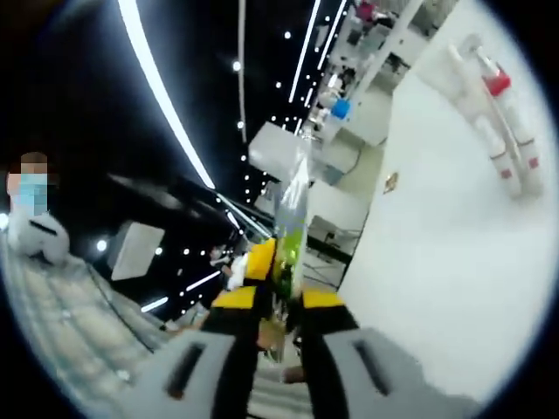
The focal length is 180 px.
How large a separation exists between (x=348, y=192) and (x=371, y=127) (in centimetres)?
123.9

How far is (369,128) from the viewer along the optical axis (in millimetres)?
2330

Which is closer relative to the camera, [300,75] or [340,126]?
[340,126]

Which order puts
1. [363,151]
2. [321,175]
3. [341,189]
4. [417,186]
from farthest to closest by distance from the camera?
[321,175]
[341,189]
[363,151]
[417,186]

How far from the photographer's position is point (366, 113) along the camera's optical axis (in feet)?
6.959

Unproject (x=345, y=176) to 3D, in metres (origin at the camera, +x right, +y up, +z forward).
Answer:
(1.436, 0.655, 3.741)

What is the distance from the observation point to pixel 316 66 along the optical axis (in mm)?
4364

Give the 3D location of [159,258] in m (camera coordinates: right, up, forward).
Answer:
(-2.601, -1.129, 3.245)

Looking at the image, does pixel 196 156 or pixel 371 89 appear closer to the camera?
pixel 371 89

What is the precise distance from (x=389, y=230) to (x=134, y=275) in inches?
127.75

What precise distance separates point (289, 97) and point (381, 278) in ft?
18.963

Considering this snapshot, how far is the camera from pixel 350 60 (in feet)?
11.434

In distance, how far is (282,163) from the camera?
436.6 cm

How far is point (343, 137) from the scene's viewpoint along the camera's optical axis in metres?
3.290

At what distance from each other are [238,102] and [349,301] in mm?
3837

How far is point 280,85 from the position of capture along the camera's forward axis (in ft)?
13.666

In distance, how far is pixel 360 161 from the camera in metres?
3.226
